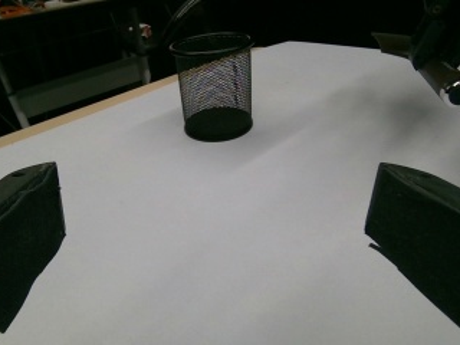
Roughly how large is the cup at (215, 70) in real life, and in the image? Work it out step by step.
Physical size ≈ 12.7 cm
Endpoints: (209, 33), (226, 140)
Size in pixels = sqrt((226 - 209)^2 + (140 - 33)^2) = 108 px
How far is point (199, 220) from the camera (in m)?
0.250
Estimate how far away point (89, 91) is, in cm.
171.9
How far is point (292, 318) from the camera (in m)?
0.175
